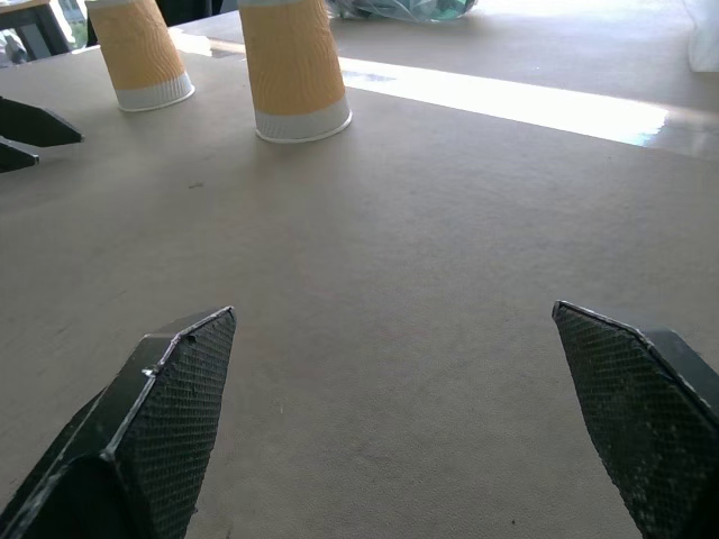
**depth check: pixel (71, 425) vs pixel (292, 486), which is farther
Tell me briefly.**
Pixel (292, 486).

**Estimate the distance from the camera to pixel (609, 458). Measure in centimeters. Tell me briefly.**
Roughly 8.0 centimetres.

**What's nearer the camera in this picture, pixel (561, 148) or pixel (322, 480)? Tell me briefly.**
The closer one is pixel (322, 480).

**How much is the distance from pixel (292, 486) to pixel (561, 148)? Measure in centimeters. Tell me briefly.**
roughly 22.2 centimetres

**From the camera's viewpoint, is pixel (244, 249) closer in than pixel (80, 230)? True or false?**
True

**Measure how far pixel (609, 458) and pixel (80, 230) are from each other. Measure in centimeters. Tell me briefly.**
About 26.4 centimetres.

